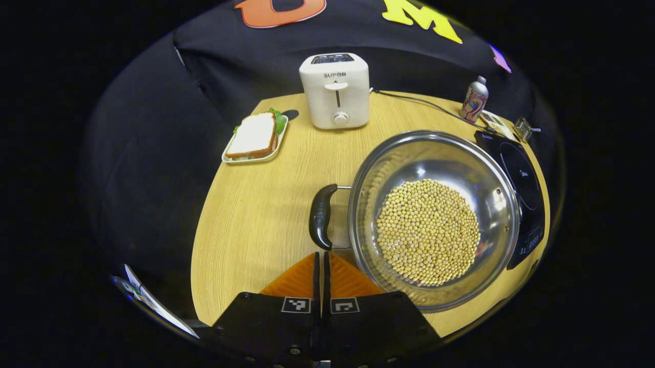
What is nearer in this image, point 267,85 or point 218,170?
point 218,170

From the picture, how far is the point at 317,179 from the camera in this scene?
27.0cm

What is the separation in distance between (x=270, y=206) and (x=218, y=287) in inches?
7.80

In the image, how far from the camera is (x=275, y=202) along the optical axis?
256 mm

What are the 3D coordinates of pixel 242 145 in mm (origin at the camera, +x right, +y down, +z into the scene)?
(-167, -91, 289)

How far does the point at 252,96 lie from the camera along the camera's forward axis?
483 mm

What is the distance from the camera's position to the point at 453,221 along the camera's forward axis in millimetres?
190

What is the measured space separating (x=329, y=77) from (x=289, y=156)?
180 mm

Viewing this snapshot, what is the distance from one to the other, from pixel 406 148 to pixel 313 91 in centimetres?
18.5

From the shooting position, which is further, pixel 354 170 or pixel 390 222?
pixel 354 170

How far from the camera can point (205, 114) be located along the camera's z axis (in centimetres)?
43.9

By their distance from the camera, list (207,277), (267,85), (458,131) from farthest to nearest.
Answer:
1. (267,85)
2. (458,131)
3. (207,277)

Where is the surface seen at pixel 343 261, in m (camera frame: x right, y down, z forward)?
(0.014, 0.071, 0.121)

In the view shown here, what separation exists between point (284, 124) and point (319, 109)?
0.336 feet

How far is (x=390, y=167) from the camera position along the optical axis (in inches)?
8.33

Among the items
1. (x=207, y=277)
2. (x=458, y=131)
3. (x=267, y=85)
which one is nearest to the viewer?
(x=207, y=277)

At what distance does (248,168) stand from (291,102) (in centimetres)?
28.0

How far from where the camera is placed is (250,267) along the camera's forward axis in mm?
201

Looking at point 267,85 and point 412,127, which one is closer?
point 412,127

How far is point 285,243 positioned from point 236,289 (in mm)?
130

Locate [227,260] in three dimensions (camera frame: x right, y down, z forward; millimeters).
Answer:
(-162, 140, 208)

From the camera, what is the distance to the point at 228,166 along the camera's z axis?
1.032ft

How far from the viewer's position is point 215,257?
0.211 metres
